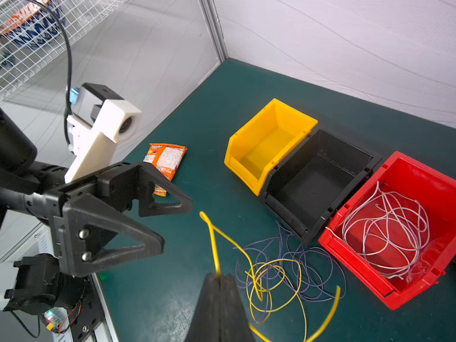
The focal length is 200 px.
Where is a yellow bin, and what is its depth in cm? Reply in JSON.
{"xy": [267, 138], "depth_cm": 50.1}
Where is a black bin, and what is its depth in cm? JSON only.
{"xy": [322, 173], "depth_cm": 42.6}
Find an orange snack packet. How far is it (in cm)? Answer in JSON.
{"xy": [164, 156], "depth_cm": 58.0}
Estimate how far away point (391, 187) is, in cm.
36.1
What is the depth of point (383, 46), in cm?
41.4
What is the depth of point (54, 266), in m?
0.39
